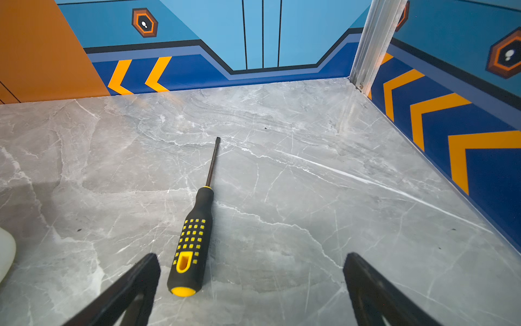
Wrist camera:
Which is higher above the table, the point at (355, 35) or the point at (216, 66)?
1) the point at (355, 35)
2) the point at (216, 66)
1)

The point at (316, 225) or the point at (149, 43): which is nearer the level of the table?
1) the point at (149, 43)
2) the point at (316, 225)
2)

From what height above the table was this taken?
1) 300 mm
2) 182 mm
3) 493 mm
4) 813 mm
2)

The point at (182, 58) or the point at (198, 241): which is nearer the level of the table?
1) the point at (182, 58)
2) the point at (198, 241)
2)

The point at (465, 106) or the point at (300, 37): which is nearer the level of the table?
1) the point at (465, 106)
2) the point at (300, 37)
1)

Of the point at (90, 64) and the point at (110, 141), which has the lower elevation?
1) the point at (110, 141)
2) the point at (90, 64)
1)

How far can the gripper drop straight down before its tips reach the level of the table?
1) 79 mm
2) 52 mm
1)

